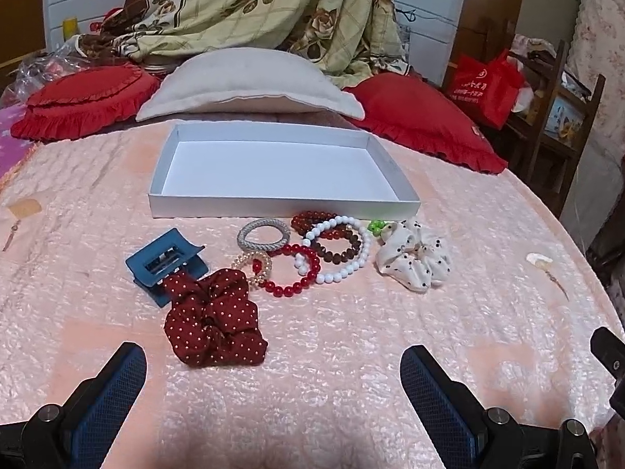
<question>Image-space vertical direction needed to move the shallow white box at [215, 169] onto the dark red scrunchie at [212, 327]: up or down?</question>
<answer>Down</answer>
<question>Without touching the camera, which way should the dark red scrunchie be moved sideways so that it's centred horizontally in the frame?</question>
<answer>Right</answer>
<question>Given a maximum jaw aperture of 15 centimetres, is the dark red scrunchie too wide to be grasped between the jaws?</question>
<answer>No</answer>
<question>The shallow white box at [215, 169] doesn't move, so does the dark red scrunchie have to travel farther from the camera or closer to the camera to get to it?</question>
<answer>Farther</answer>
